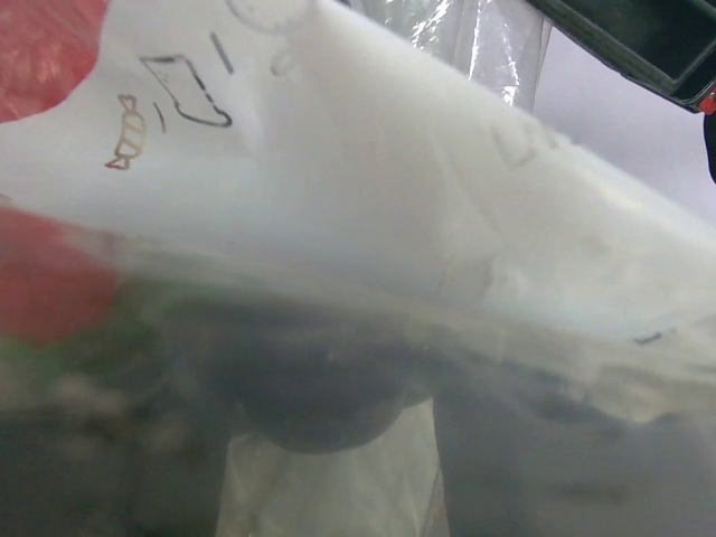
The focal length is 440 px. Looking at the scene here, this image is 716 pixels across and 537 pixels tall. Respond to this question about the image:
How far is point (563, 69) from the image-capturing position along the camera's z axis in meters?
0.51

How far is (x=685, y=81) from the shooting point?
0.15m

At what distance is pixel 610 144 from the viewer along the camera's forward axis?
534 millimetres

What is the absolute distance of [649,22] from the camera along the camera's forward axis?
0.15 m

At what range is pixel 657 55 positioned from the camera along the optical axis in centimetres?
15.0

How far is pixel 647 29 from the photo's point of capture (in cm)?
14.9

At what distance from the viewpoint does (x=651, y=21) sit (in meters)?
0.15
